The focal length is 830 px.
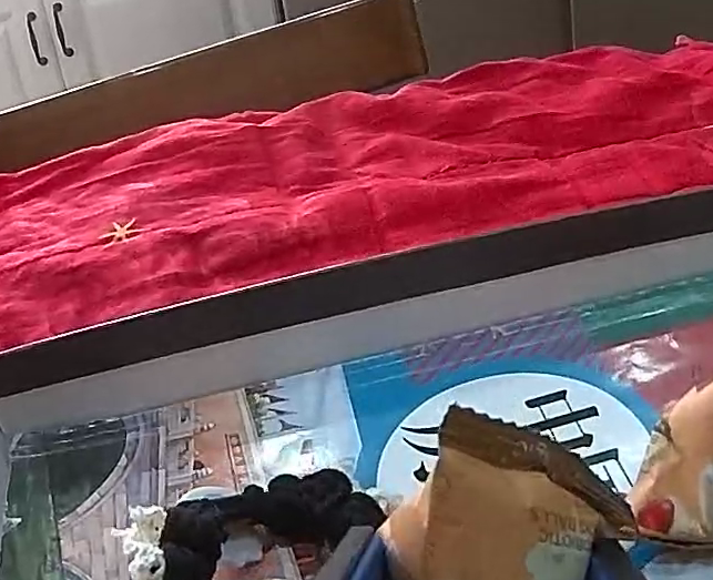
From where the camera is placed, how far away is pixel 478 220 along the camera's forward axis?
317 mm

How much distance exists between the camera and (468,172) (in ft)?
1.15

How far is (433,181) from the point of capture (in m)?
0.34

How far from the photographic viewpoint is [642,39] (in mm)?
1264

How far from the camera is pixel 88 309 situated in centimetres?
31.5

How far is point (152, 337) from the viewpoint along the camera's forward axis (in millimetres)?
233

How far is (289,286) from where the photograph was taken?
234 millimetres

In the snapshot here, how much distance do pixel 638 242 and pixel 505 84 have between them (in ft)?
0.69

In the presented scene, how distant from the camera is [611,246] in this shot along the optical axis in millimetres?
241

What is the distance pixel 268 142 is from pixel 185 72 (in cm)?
24.7

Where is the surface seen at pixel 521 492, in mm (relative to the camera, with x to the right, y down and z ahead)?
(27, 33, 131)

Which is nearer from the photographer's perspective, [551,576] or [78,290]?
[551,576]

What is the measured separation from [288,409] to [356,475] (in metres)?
0.03

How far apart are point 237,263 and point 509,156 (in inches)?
5.24

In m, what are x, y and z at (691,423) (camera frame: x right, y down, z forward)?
(0.068, 0.027, 0.158)

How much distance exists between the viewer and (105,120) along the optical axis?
614 mm

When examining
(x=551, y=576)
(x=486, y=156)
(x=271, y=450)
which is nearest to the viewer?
(x=551, y=576)

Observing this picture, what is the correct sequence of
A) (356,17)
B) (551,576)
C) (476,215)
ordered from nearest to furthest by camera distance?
(551,576)
(476,215)
(356,17)

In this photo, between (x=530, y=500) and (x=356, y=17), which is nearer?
(x=530, y=500)

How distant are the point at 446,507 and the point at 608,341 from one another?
0.12 meters

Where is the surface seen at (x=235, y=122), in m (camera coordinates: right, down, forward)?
(-0.065, -0.088, 0.429)

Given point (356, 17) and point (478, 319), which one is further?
point (356, 17)

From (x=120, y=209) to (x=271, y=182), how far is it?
0.07 metres
